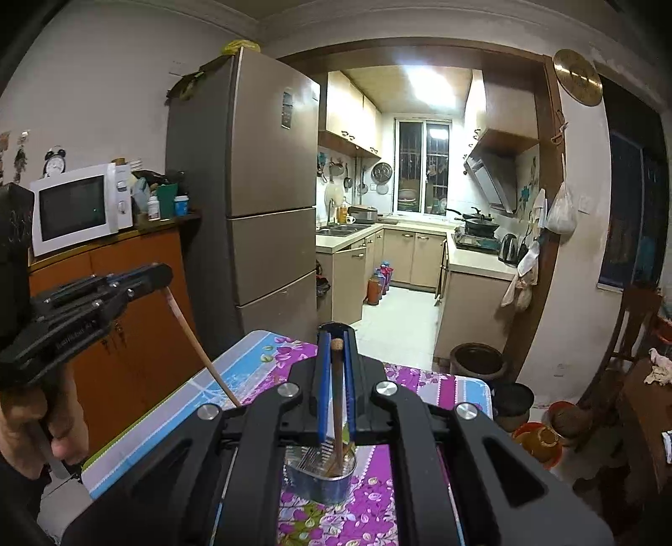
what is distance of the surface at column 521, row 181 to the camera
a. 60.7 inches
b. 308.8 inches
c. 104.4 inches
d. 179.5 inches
a
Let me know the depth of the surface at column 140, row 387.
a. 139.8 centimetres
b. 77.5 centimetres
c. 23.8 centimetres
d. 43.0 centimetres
b
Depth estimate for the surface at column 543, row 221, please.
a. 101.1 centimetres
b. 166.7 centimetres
a
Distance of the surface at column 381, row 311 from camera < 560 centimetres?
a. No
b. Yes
b
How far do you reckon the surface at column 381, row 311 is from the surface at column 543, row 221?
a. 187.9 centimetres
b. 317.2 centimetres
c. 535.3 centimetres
a
